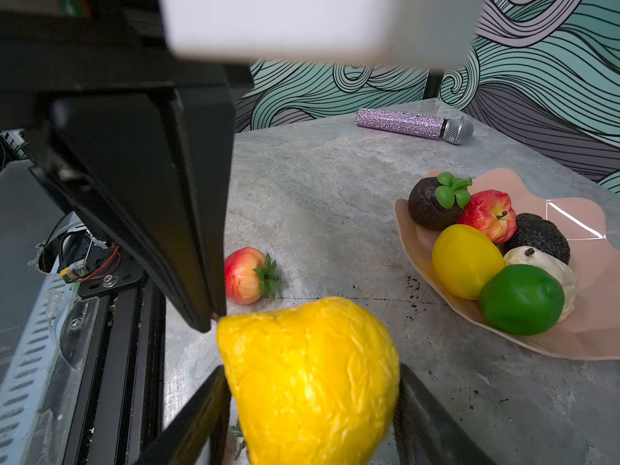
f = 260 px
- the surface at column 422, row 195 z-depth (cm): 30.7
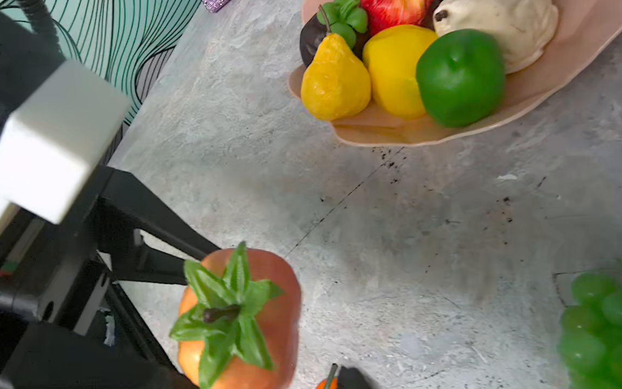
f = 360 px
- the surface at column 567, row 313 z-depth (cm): 21.9
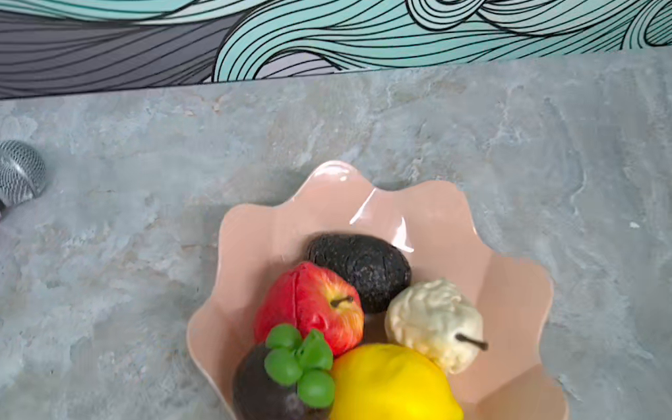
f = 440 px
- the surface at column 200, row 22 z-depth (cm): 51.1
